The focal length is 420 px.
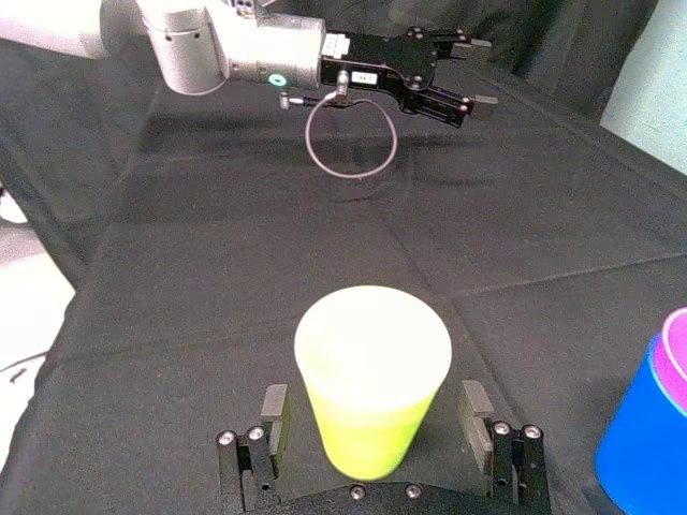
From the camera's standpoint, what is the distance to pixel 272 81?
36.0cm

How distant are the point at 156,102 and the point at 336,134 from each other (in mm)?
279

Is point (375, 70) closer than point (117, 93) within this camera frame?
Yes

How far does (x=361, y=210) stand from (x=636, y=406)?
268 millimetres

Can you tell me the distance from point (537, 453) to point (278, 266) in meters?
0.233

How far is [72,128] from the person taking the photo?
83.7 cm

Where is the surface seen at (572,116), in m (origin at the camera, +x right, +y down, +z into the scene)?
(0.314, -0.207, 0.586)

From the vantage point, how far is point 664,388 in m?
0.157

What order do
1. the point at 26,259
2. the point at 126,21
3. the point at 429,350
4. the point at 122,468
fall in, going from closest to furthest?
1. the point at 429,350
2. the point at 122,468
3. the point at 126,21
4. the point at 26,259

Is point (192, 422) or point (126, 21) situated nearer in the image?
point (192, 422)

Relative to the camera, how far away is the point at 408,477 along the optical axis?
0.691 ft

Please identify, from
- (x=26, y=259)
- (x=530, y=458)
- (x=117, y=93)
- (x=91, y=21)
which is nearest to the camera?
(x=530, y=458)

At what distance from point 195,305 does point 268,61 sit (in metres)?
0.205

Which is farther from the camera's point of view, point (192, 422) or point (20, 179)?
point (20, 179)

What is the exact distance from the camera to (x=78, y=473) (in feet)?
0.687

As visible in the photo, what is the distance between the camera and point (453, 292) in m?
0.313

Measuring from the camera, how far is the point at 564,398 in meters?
0.246

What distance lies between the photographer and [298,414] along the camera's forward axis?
9.30 inches

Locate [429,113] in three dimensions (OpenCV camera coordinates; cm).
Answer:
(6.8, -12.5, 34.9)

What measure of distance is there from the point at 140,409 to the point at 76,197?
87.6 cm

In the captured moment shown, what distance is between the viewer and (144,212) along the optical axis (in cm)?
38.8

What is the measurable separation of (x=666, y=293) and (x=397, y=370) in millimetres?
249

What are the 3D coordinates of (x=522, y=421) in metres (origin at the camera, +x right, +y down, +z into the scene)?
(0.097, 0.088, 0.235)
